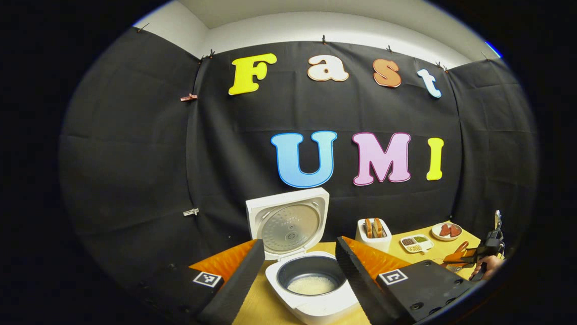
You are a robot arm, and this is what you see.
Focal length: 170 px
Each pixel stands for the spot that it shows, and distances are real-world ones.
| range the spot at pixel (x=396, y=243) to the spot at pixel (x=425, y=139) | 68.5 centimetres |
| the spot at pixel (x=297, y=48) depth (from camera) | 78.4 centimetres |
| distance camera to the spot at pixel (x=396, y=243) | 57.8 centimetres |
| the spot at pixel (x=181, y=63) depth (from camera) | 65.9 centimetres |
